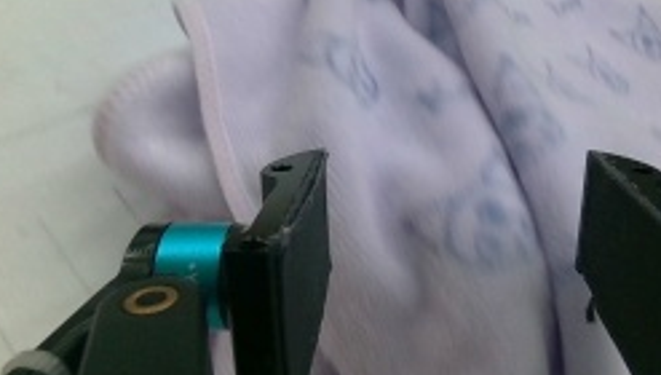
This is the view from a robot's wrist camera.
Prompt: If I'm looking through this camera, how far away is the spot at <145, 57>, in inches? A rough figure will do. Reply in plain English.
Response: Seen from the camera, the spot at <145, 57> lies at a depth of 8 inches.

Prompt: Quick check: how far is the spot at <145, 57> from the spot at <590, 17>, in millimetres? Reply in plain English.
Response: The Euclidean distance from the spot at <145, 57> to the spot at <590, 17> measures 171 millimetres.

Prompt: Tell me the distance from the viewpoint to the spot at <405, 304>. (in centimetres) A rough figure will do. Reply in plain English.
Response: The depth of the spot at <405, 304> is 10 centimetres.

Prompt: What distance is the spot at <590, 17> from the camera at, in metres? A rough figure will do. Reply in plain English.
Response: The distance from the camera to the spot at <590, 17> is 0.22 metres.

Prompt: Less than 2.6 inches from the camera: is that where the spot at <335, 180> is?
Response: nope

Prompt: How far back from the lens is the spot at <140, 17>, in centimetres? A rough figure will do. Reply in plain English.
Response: Measured from the camera, the spot at <140, 17> is 22 centimetres away.

